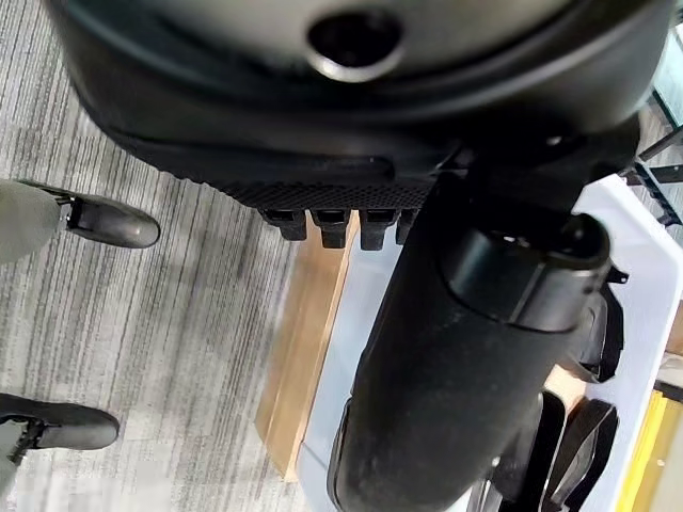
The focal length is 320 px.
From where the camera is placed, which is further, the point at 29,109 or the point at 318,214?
the point at 29,109

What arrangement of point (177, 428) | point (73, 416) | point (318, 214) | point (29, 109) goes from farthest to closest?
point (177, 428) > point (73, 416) > point (29, 109) > point (318, 214)

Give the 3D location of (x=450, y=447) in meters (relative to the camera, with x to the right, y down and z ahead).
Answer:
(0.023, 0.046, 0.083)

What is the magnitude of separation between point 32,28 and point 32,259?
32.1 centimetres

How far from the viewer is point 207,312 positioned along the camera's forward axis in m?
0.583

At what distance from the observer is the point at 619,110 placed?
0.167ft

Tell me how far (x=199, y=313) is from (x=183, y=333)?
43 mm

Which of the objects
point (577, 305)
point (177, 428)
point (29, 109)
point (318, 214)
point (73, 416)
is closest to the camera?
point (577, 305)

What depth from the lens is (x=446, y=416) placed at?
0.261 ft

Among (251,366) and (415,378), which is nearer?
(415,378)

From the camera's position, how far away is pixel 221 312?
0.593 metres

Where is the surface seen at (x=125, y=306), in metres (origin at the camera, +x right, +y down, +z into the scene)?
(-0.384, 0.062, 0.530)

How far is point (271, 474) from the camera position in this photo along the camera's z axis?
69.7 centimetres

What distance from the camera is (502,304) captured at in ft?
0.215

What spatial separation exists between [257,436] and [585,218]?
2.418 feet

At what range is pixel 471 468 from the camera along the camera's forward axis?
0.280ft

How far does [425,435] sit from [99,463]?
2.311 ft

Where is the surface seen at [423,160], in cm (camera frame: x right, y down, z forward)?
(1.2, -2.1, 6.3)

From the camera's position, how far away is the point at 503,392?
0.243ft

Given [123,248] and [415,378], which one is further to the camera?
[123,248]

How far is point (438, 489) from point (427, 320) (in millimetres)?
52

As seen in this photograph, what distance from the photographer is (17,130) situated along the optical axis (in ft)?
1.426

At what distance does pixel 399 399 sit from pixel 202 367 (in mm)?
608
